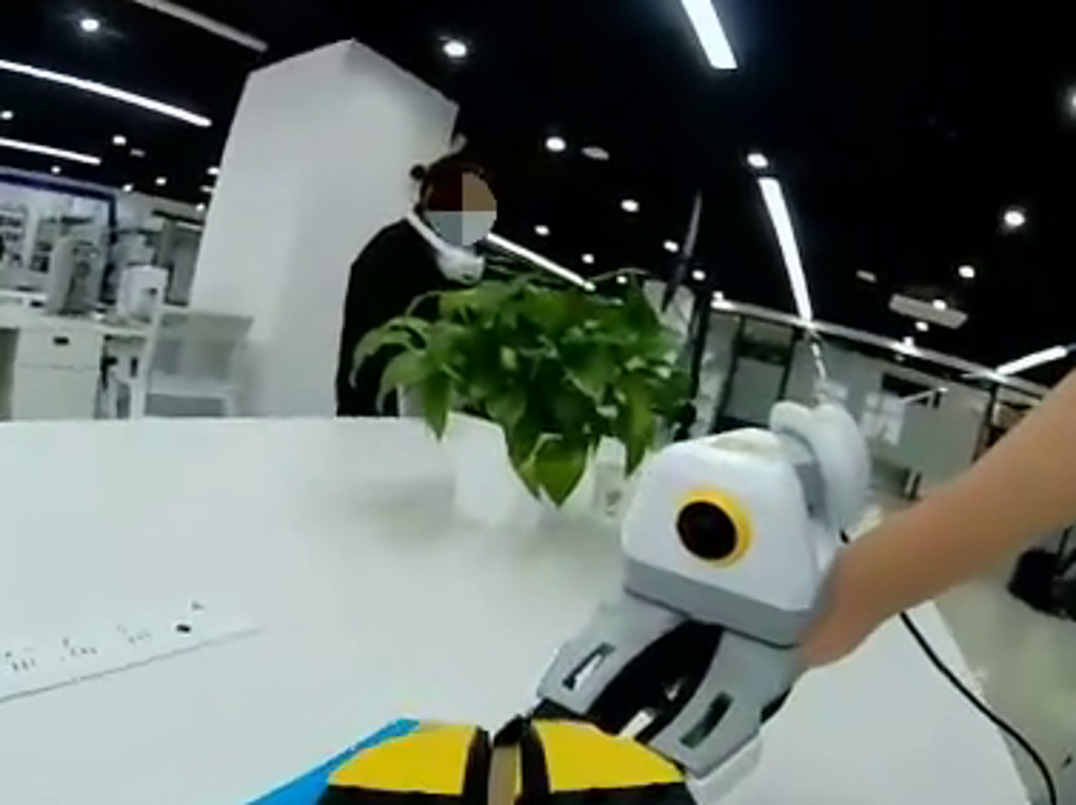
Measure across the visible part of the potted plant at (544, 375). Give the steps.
Physical size ≈ 29.9 cm
Endpoints: (444, 438), (652, 308)
Apparent size = √((652 - 444)² + (438 - 308)²) = 245 px
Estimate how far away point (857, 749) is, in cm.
34.2
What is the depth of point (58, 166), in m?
3.973
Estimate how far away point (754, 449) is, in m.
0.193
